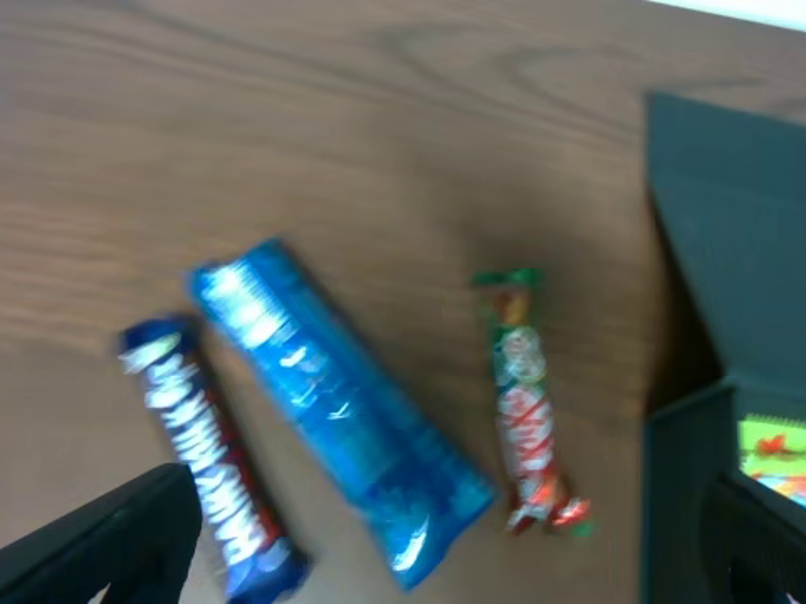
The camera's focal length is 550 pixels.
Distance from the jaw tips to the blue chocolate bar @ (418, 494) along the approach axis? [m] 0.104 meters
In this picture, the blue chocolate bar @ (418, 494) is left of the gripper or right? left
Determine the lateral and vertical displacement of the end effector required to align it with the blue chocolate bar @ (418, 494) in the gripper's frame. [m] left: 0.010 meters, down: 0.106 meters
